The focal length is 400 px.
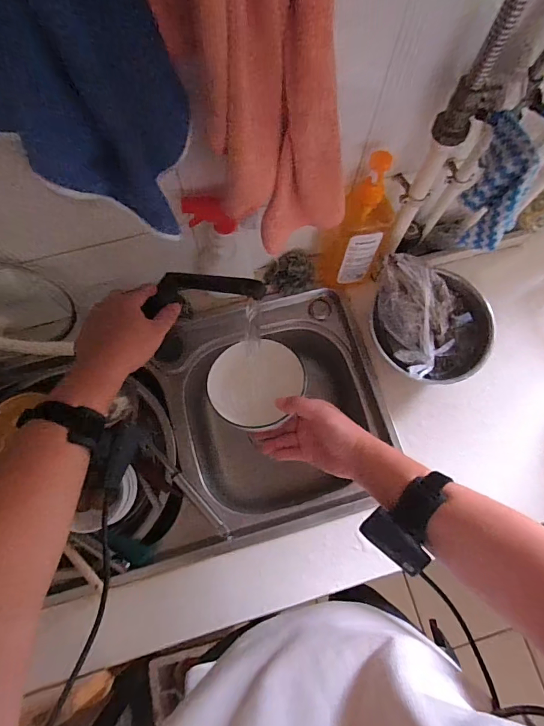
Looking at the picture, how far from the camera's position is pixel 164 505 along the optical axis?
0.661 m

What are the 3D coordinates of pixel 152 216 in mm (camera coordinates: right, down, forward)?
(-114, -140, 385)

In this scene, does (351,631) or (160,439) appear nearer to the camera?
(351,631)

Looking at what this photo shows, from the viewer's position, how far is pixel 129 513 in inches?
25.60

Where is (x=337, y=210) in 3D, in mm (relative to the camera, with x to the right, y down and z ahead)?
(84, -195, 517)

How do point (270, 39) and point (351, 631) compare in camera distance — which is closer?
point (270, 39)

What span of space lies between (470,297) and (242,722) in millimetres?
636

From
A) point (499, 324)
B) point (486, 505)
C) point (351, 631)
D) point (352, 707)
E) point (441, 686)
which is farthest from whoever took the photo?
point (499, 324)

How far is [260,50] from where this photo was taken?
0.317 metres

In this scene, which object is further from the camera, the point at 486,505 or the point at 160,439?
the point at 160,439

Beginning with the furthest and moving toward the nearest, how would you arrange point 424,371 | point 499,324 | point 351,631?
1. point 499,324
2. point 424,371
3. point 351,631

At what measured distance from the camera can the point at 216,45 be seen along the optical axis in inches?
11.93

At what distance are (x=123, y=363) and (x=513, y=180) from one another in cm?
48.0

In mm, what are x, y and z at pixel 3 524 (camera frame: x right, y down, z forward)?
(-200, 120, 300)

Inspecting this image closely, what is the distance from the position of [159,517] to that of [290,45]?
0.635 metres

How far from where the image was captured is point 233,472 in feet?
2.608

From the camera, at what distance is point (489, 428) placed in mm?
712

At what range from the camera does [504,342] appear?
2.394ft

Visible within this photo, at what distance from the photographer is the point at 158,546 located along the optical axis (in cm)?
63.5

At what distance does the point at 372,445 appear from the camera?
0.465 m

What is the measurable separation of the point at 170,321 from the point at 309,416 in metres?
0.203

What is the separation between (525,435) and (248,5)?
28.95 inches

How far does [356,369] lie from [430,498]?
1.090 ft
